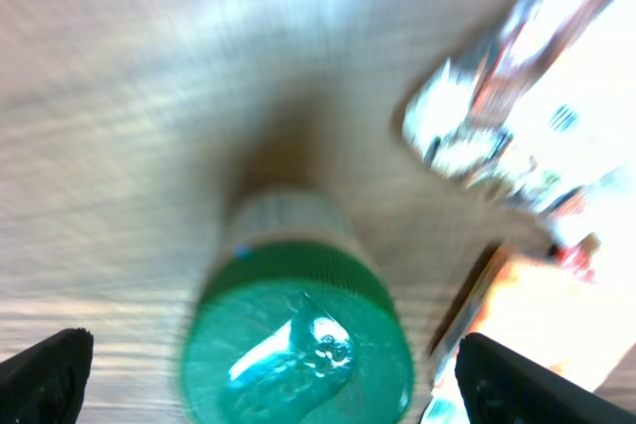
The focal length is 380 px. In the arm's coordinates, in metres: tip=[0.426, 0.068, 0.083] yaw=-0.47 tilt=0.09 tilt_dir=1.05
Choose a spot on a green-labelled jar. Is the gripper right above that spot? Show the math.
Green-labelled jar: at (296, 352)
Spot straight below the gripper: (275, 338)
Offset right in the image: about 0.005 m
Offset up in the image: about -0.004 m
Image right, in the arm's axes = (cos(yaw), sin(yaw)) = (cos(-0.47), sin(-0.47)) = (0.892, -0.453)
Image up, in the arm's axes = (-sin(yaw), cos(yaw)) = (0.453, 0.892)
Move = offset right * image right + offset up * image up = 0.005 * (0.892, -0.453) + (-0.004) * (0.453, 0.892) = (0.003, -0.006) m
New position = tip + move = (0.426, 0.068) + (0.003, -0.006) = (0.429, 0.062) m
Distance to move = sqrt(0.003^2 + (-0.006)^2) = 0.007 m
Lined up (within 0.02 m)? 0.007 < 0.02, so yes
